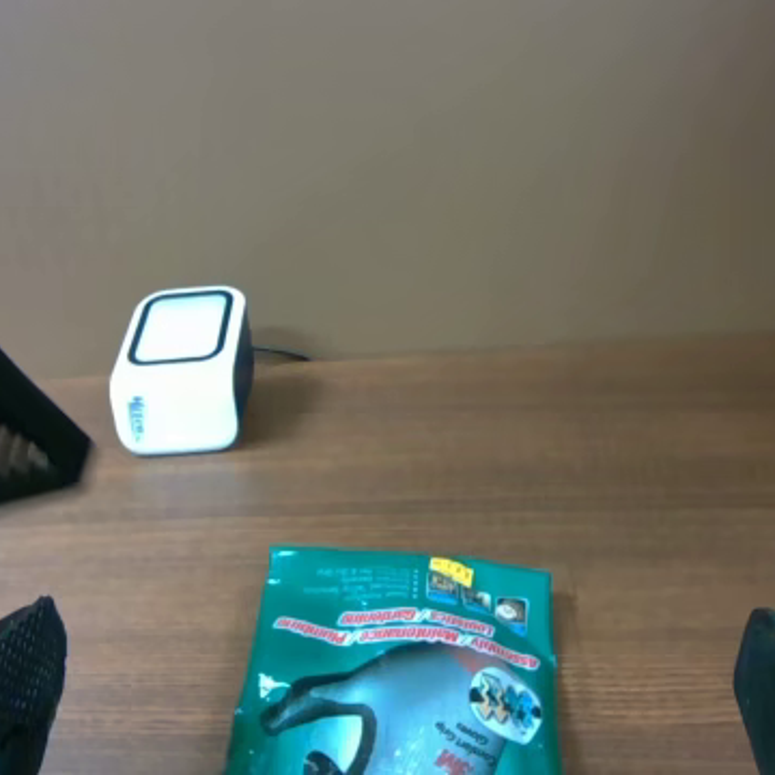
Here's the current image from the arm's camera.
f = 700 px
**Question:** How far must the jaws travel forward to reach the level of the green package at (399, 681)? Measure in millimetres. Answer in JSON.
**Answer:** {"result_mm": 134}

**Question:** Per the end effector's camera, does it need to go up or down to point at the green package at (399, 681)? Answer in JSON.
**Answer:** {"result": "down"}

